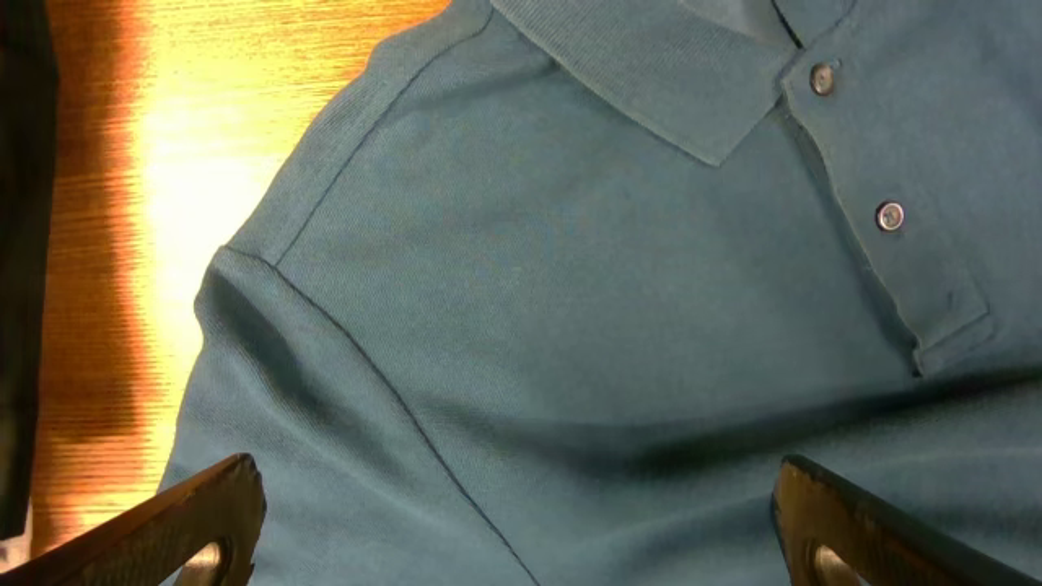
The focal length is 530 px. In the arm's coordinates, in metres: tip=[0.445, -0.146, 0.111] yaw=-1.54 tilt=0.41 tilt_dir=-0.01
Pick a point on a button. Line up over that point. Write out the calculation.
Button: at (891, 212)
Going straight down, the gripper lands at: (513, 368)
Error right in the picture ≈ 0.135 m
Error up in the picture ≈ 0.061 m
Picture right, in the arm's axes = (cos(yaw), sin(yaw)) = (cos(-1.54), sin(-1.54)) = (0.031, -1.000)
Picture up, in the arm's axes = (-sin(yaw), cos(yaw)) = (1.000, 0.031)
Move = error right × picture right + error up × picture up = 0.135 × (0.031, -1.000) + 0.061 × (1.000, 0.031) = (0.065, -0.133) m
New position = tip + move = (0.445, -0.146) + (0.065, -0.133) = (0.510, -0.279) m
Distance to move = √(0.065² + (-0.133)²) = 0.148 m
Already lined up (within 0.02 m)? 0.148 ≥ 0.02, so no
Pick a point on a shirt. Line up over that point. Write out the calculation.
Shirt: at (577, 290)
Going straight down, the gripper lands at: (513, 368)
Error right in the picture ≈ 0.024 m
Error up in the picture ≈ 0.031 m
Picture right, in the arm's axes = (cos(yaw), sin(yaw)) = (cos(-1.54), sin(-1.54)) = (0.031, -1.000)
Picture up, in the arm's axes = (-sin(yaw), cos(yaw)) = (1.000, 0.031)
Move = error right × picture right + error up × picture up = 0.024 × (0.031, -1.000) + 0.031 × (1.000, 0.031) = (0.032, -0.023) m
New position = tip + move = (0.445, -0.146) + (0.032, -0.023) = (0.477, -0.169) m
Distance to move = √(0.032² + (-0.023)²) = 0.039 m
Already lined up (within 0.02 m)? 0.039 ≥ 0.02, so no
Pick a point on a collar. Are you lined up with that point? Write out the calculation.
Collar: at (678, 70)
Going straight down, the gripper lands at: (513, 368)
Error right in the picture ≈ 0.058 m
Error up in the picture ≈ 0.111 m
Picture right, in the arm's axes = (cos(yaw), sin(yaw)) = (cos(-1.54), sin(-1.54)) = (0.031, -1.000)
Picture up, in the arm's axes = (-sin(yaw), cos(yaw)) = (1.000, 0.031)
Move = error right × picture right + error up × picture up = 0.058 × (0.031, -1.000) + 0.111 × (1.000, 0.031) = (0.113, -0.055) m
New position = tip + move = (0.445, -0.146) + (0.113, -0.055) = (0.558, -0.201) m
Distance to move = √(0.113² + (-0.055)²) = 0.126 m
Lined up (within 0.02 m)? 0.126 ≥ 0.02, so no
